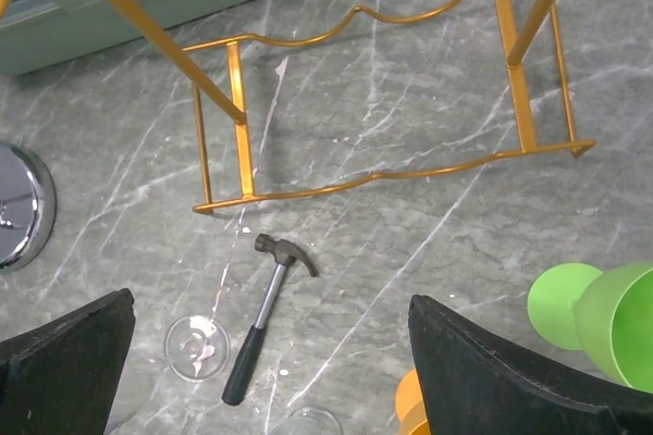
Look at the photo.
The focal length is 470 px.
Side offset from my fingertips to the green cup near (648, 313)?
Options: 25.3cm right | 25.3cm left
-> 25.3cm right
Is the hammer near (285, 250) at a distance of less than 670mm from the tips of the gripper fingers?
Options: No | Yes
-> Yes
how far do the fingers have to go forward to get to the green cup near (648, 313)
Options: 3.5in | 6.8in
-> 3.5in
